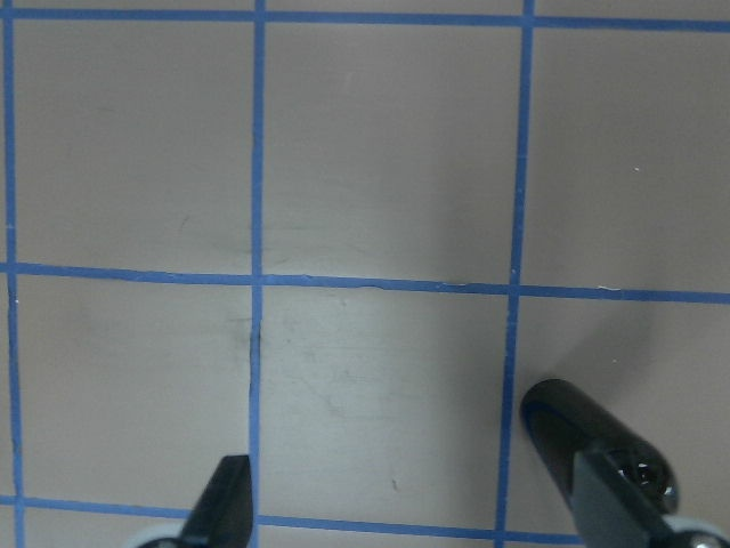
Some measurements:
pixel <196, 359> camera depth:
508 mm
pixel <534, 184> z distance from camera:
478 mm
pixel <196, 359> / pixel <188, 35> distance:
300 mm
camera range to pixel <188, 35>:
481 mm
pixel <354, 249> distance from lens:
491 mm
